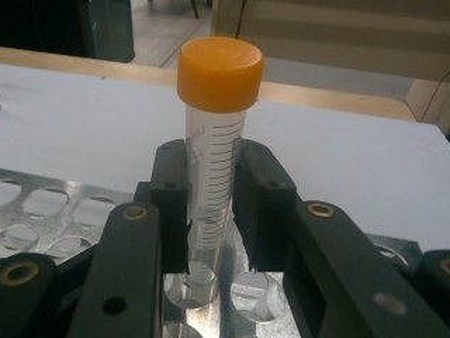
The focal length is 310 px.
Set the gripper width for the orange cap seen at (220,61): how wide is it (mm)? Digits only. 17
